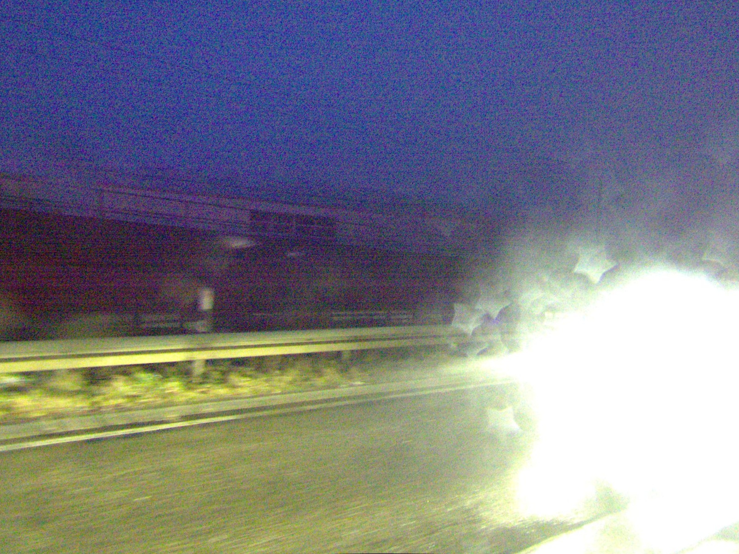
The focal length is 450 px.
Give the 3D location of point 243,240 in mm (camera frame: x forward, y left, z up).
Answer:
(16344, 4463, 1232)

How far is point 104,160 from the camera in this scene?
20761 mm

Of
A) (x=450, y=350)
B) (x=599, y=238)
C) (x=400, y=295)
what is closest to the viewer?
(x=450, y=350)

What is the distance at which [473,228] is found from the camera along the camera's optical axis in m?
29.7

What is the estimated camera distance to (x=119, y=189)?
69.5ft

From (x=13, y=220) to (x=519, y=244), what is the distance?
2729cm

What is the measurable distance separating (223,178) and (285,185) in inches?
123

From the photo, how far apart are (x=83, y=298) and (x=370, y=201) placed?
1489 centimetres

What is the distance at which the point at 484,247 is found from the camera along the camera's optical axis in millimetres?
30037

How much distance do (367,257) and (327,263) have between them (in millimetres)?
1654

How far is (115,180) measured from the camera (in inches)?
833

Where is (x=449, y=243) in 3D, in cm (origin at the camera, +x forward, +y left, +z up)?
(2887, -515, 203)

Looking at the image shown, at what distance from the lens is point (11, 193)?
19638 millimetres

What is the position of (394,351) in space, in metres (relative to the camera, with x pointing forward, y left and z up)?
(7.09, -0.40, -1.11)

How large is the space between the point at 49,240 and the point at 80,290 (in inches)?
285

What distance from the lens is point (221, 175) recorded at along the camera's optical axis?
22814 millimetres

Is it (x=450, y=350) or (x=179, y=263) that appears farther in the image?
(x=179, y=263)

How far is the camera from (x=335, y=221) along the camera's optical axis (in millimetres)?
25655

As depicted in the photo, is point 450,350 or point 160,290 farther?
point 160,290

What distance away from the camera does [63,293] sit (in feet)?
67.4

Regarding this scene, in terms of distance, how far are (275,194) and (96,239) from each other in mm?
10866

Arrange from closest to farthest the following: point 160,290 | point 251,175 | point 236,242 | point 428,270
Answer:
point 236,242
point 428,270
point 160,290
point 251,175

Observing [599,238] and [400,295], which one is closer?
[400,295]
